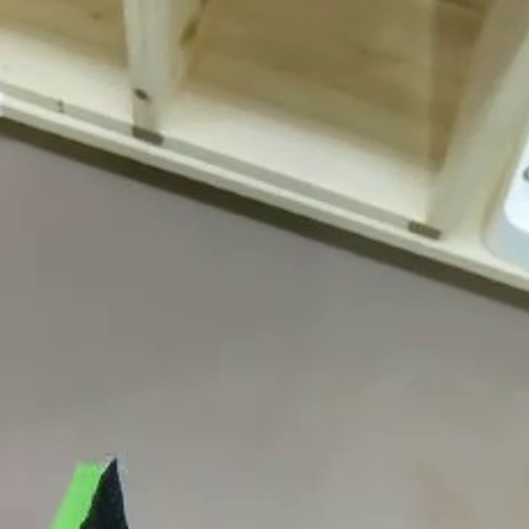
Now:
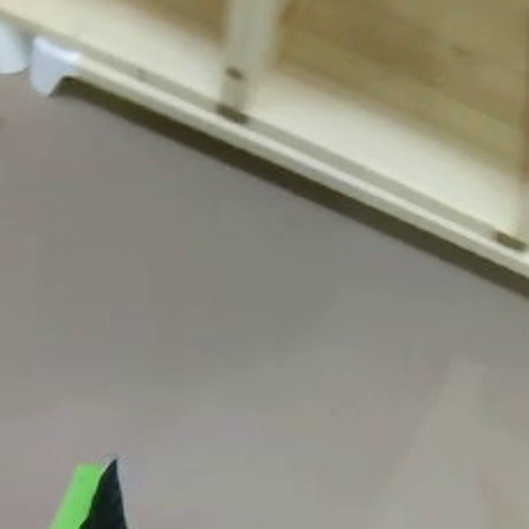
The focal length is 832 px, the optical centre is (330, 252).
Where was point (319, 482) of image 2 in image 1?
[262, 478]
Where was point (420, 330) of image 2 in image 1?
[350, 325]
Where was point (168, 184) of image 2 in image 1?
[98, 208]
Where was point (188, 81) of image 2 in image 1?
[103, 107]
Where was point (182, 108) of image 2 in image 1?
[100, 135]
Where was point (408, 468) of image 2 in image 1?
[349, 458]
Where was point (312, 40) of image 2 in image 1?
[220, 57]
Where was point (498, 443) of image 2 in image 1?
[437, 427]
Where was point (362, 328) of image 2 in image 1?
[293, 328]
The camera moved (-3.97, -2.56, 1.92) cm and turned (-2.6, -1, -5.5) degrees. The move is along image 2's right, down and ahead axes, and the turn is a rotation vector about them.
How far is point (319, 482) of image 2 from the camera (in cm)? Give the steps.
In image 1: (262, 478)
Lens distortion: too large to triangulate
Depth by eye ≈ 49.3 cm
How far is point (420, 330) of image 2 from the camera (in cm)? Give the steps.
In image 1: (350, 325)
Lens distortion: small
With the camera's turn undone = (350, 325) rotated by (2.6, 1, 5.5) degrees = (359, 289)
Disparity in x = 359 − 420 = -61 px
Pixels from centre = 359 − 330 = 29 px
Depth = (focal length × move right − pixels from centre × move ahead) ÷ disparity = (832 × (-3.97) − 29 × 1.92) ÷ (-61) = (-3303.04 − 55.68) ÷ (-61) = -3358.72 ÷ (-61) = 55.1 cm
